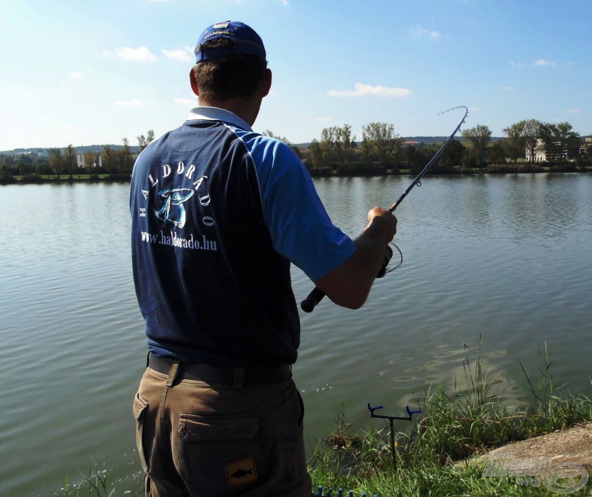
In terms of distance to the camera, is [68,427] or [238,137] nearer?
[238,137]

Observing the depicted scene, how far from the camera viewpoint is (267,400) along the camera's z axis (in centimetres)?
179

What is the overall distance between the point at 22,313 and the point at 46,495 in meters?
5.84

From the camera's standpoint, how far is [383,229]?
2002 mm

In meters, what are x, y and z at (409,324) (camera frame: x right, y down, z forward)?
(1.76, 1.19, 8.29)

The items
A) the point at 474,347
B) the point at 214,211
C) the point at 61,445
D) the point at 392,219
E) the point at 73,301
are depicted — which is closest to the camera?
the point at 214,211

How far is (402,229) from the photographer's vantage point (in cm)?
1923

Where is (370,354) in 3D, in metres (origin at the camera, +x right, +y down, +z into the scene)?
(1.01, 1.42, 7.16)

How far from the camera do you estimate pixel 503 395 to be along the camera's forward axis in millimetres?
5762

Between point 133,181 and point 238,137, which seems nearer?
point 238,137

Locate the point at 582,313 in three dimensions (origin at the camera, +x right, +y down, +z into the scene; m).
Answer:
(4.57, 1.03, 8.50)

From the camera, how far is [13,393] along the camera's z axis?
6340 millimetres

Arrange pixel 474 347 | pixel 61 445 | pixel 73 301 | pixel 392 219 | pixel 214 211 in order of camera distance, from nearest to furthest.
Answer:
pixel 214 211 < pixel 392 219 < pixel 61 445 < pixel 474 347 < pixel 73 301

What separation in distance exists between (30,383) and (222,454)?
5899 mm

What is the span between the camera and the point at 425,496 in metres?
3.18

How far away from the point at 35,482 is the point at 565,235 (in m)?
16.2

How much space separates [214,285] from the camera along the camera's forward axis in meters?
1.75

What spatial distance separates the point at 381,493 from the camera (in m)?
3.36

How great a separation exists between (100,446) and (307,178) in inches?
177

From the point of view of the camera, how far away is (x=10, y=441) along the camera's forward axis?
5.30m

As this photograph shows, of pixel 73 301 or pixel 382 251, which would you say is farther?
pixel 73 301

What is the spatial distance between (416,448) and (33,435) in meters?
3.84

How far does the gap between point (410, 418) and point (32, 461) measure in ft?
11.7
